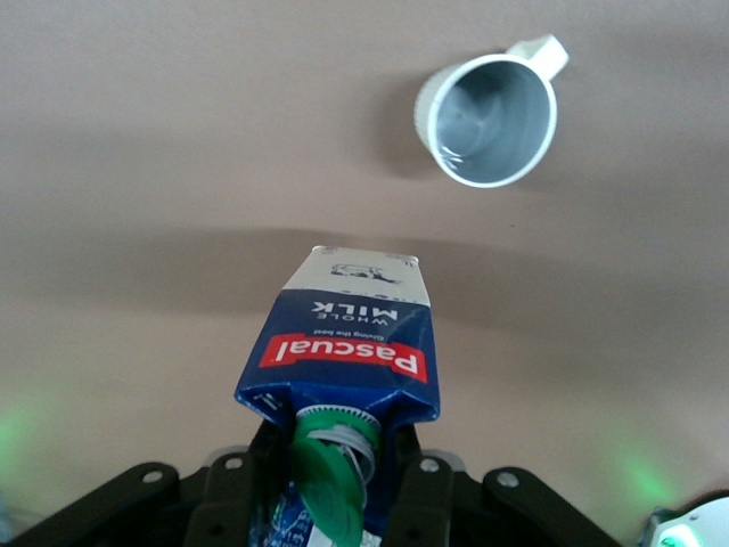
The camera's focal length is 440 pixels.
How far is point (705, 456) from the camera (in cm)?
54.0
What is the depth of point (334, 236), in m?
0.411
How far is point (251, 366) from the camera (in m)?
0.147
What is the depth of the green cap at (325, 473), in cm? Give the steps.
Real size ≈ 2.2 cm
Opposite edges: (292, 467), (363, 480)
Size in the image = √((363 - 292)² + (480 - 467)²) = 72 px
Distance = focal length · real size / size in the image = 440 · 2.2 / 72 = 13.4 cm
